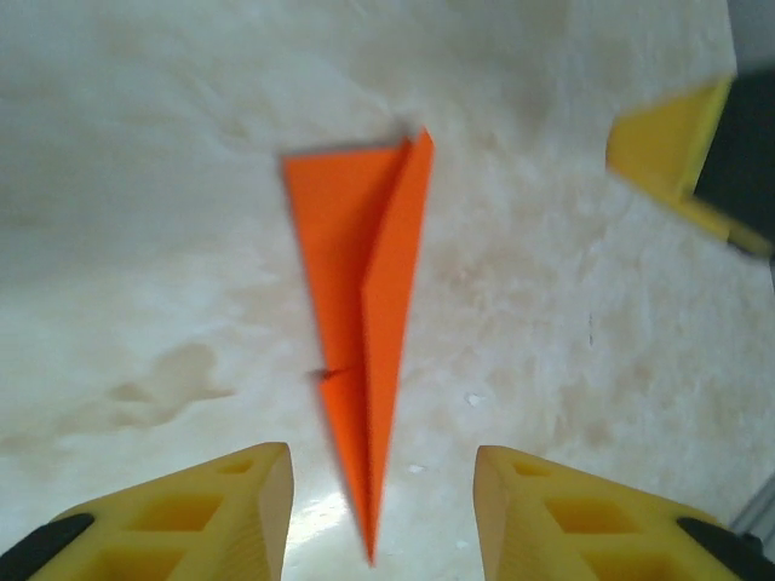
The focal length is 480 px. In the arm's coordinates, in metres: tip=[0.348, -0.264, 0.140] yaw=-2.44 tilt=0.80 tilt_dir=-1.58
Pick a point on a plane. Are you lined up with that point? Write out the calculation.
Plane: pixel (371, 327)
Spot straight below the gripper: (217, 405)
Gap right in the image ≈ 0.059 m
Gap up in the image ≈ 0.034 m
Image right, in the arm's axes = (cos(yaw), sin(yaw)) = (cos(-2.44), sin(-2.44)) = (-0.764, -0.645)
Image up, in the arm's axes = (-sin(yaw), cos(yaw)) = (0.645, -0.764)
Move = gap right × image right + gap up × image up = 0.059 × (-0.764, -0.645) + 0.034 × (0.645, -0.764) = (-0.023, -0.064) m
New position = tip + move = (0.348, -0.264) + (-0.023, -0.064) = (0.325, -0.328) m
Distance to move = √((-0.023)² + (-0.064)²) = 0.068 m
Lined up (within 0.02 m)? 0.068 ≥ 0.02, so no
